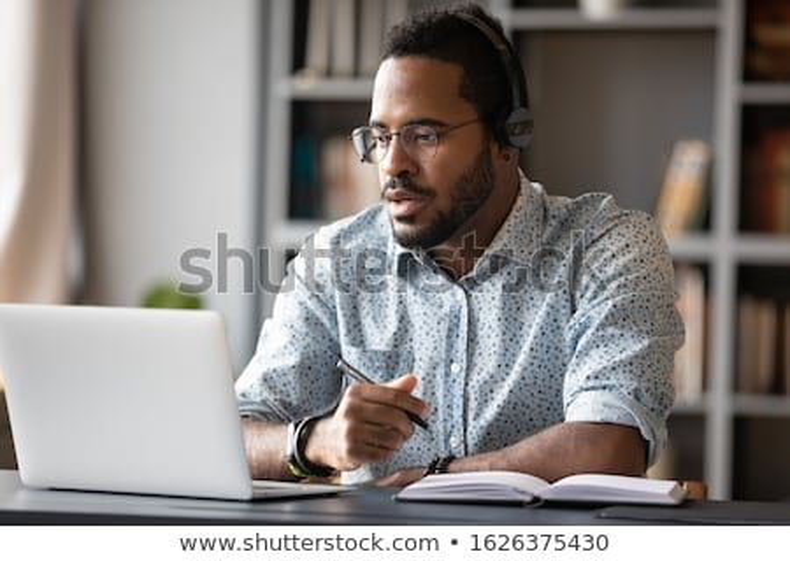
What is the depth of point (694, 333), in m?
5.950
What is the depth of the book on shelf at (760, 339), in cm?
594.7
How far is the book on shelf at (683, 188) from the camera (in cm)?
592.6
